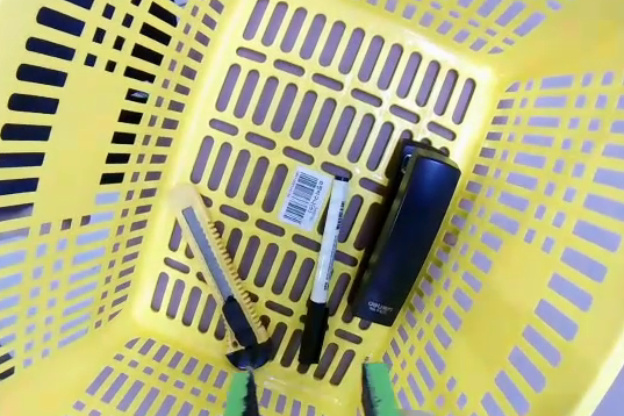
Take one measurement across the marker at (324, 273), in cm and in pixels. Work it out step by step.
Real span ≈ 13.3 cm
Opposite edges: (309, 363), (342, 178)
Span in the image = √((342 - 309)² + (363 - 178)²) = 188 px
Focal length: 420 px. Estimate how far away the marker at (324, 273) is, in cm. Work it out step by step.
Depth = focal length · real span / span in the image = 420 · 13.3 / 188 = 29.7 cm
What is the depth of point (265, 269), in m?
0.298
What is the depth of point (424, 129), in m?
0.259
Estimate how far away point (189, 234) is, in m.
0.291
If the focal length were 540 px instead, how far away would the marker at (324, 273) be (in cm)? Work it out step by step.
Depth = focal length · real span / span in the image = 540 · 13.3 / 188 = 38.2 cm
